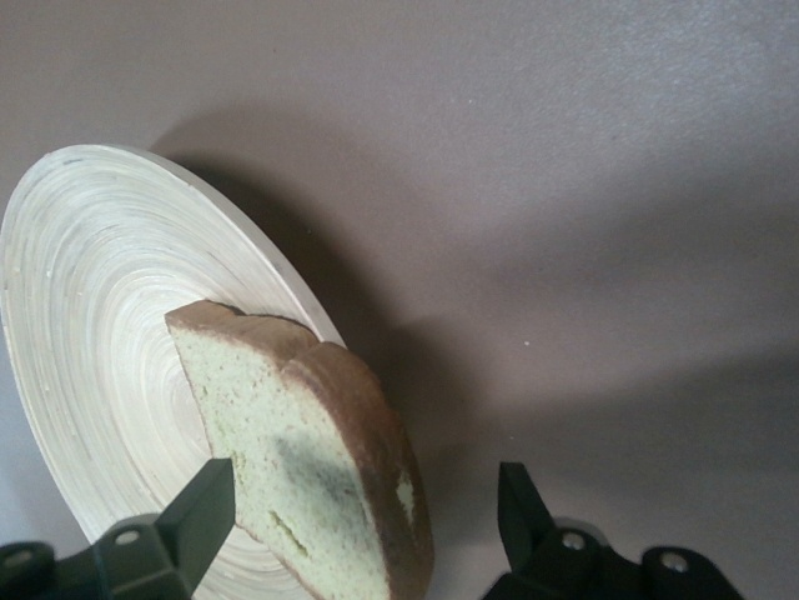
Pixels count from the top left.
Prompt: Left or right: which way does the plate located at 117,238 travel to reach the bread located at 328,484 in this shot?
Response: right

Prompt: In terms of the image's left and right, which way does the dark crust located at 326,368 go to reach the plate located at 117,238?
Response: left

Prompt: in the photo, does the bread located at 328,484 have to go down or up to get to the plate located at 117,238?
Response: up

